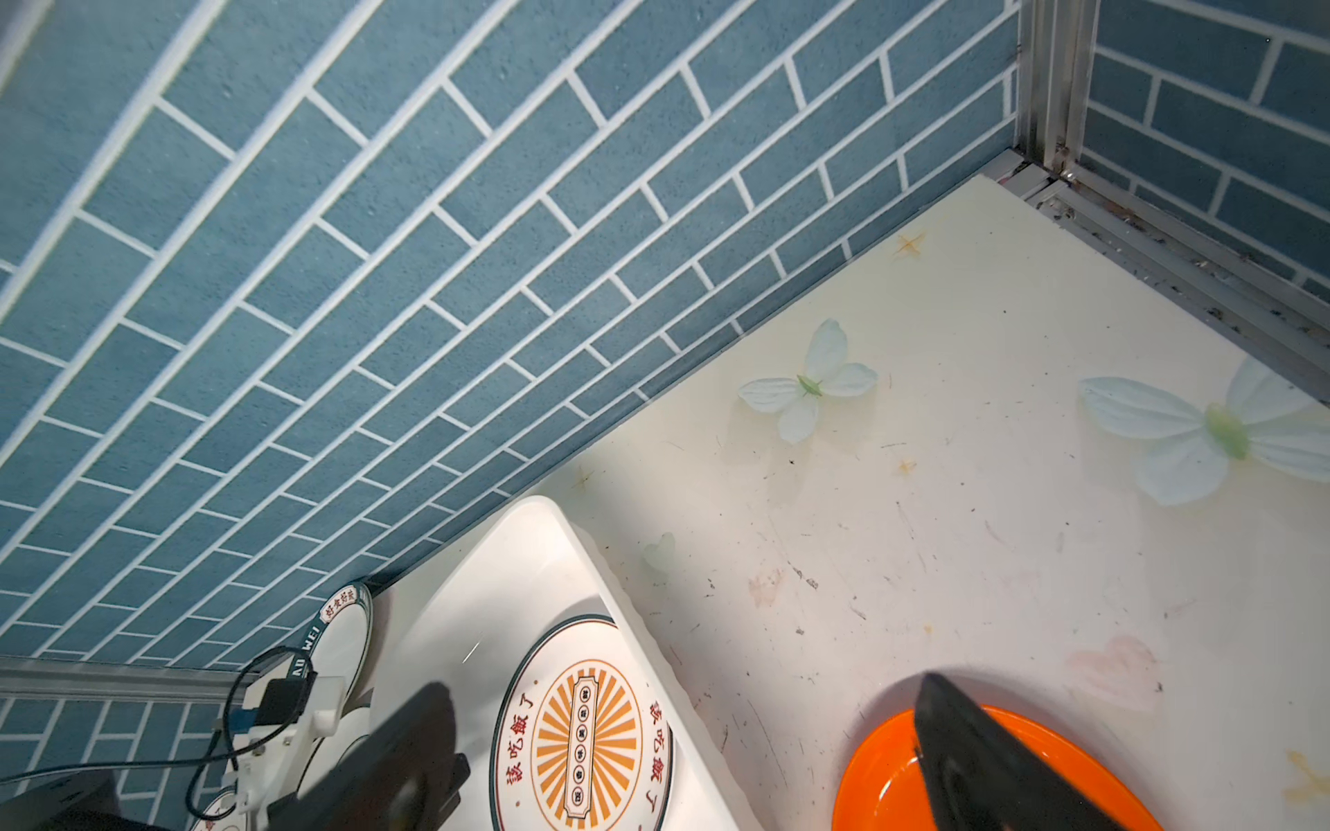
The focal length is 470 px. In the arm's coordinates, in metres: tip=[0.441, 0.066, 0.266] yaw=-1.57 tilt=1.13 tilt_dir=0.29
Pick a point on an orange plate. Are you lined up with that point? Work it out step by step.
Orange plate: at (884, 794)
Where the gripper would land if lowered vertically: (899, 739)
Gap right in the image ~ -0.012 m
Gap up in the image ~ -0.024 m
Image right, in the arm's axes = (cos(yaw), sin(yaw)) = (cos(-1.57), sin(-1.57)) = (0.001, -1.000)
Image up, in the arm's axes = (-sin(yaw), cos(yaw)) = (1.000, 0.001)
Move = gap right * image right + gap up * image up = -0.012 * (0.001, -1.000) + (-0.024) * (1.000, 0.001) = (-0.024, 0.012) m
New position = tip + move = (0.441, 0.066) + (-0.024, 0.012) = (0.417, 0.078) m
Length of the move = sqrt((-0.024)**2 + 0.012**2) = 0.027 m
Lined up (within 0.02 m)? 0.027 >= 0.02, so no
